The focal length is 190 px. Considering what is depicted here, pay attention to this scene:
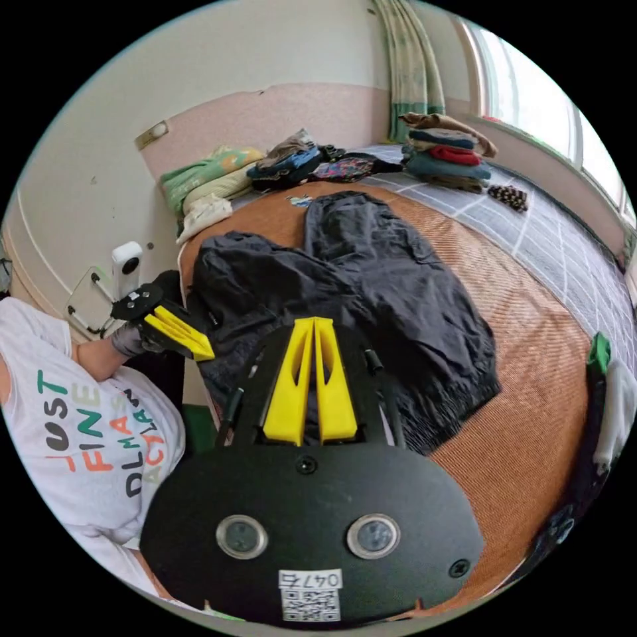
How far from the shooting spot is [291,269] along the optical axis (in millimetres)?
302

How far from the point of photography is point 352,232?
0.38m

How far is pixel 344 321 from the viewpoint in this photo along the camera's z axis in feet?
0.96

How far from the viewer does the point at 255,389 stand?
0.239 feet

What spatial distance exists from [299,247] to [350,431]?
0.48 m

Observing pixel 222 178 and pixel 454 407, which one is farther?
pixel 222 178

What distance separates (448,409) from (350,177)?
0.92 metres

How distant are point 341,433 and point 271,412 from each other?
27 millimetres

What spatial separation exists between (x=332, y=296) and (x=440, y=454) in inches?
11.68

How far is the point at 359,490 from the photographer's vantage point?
38 millimetres

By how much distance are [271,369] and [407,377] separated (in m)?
0.22

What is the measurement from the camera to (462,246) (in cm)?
40.2

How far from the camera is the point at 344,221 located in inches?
16.20

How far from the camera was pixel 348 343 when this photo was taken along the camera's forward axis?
0.10m

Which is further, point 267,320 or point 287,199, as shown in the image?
point 287,199

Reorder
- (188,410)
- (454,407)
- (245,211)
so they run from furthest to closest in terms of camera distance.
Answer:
(245,211) → (188,410) → (454,407)

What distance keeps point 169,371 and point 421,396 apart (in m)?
0.69

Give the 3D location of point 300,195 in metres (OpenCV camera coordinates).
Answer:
(-0.083, -0.540, 0.674)

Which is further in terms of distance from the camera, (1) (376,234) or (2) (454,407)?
(1) (376,234)

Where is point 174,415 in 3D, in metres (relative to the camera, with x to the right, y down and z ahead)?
(-0.416, 0.258, 0.393)

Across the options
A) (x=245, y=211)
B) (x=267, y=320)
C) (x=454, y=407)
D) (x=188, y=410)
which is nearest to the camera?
(x=454, y=407)

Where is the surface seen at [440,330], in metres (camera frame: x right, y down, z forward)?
(0.187, 0.010, 0.257)

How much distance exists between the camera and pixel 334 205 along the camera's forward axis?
501 millimetres
